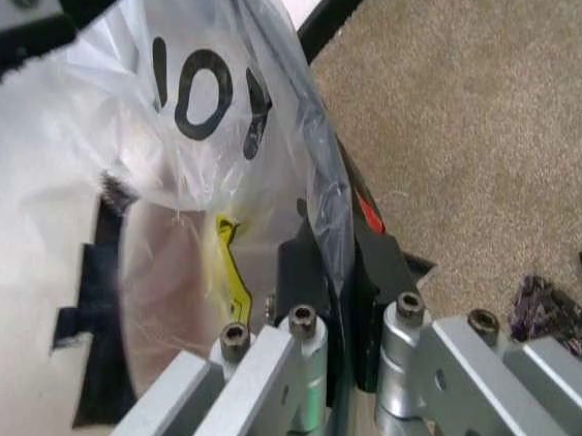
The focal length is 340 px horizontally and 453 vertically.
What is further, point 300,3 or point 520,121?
point 300,3

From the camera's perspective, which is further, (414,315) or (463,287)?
(463,287)

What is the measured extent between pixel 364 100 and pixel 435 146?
0.107m

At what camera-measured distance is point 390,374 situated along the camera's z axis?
91 mm

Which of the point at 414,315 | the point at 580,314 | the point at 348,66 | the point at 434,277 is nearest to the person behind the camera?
the point at 414,315

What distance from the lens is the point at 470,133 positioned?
382 millimetres

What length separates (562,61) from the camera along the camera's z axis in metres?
0.347

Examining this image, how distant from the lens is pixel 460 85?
1.303ft

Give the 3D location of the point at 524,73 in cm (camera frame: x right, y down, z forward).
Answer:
(25.3, -11.7, 36.4)

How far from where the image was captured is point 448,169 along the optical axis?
1.271 ft

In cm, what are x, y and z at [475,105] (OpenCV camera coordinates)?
(21.1, -9.6, 38.5)

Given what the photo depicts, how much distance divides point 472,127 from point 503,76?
52mm

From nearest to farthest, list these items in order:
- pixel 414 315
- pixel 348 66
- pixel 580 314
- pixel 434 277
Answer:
pixel 414 315 → pixel 580 314 → pixel 434 277 → pixel 348 66

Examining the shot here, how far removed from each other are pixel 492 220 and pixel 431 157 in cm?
8.5

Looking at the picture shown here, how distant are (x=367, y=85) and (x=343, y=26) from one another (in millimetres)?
84

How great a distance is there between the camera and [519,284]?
33.0cm

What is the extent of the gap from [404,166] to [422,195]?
36 mm

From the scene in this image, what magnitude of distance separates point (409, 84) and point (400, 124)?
4.1 centimetres

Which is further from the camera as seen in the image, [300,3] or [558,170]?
[300,3]

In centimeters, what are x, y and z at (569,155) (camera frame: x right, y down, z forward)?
(27.5, -4.6, 33.1)

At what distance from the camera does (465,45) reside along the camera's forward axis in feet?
1.317

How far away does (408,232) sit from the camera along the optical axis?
15.62 inches

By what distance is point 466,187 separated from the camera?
0.373 m
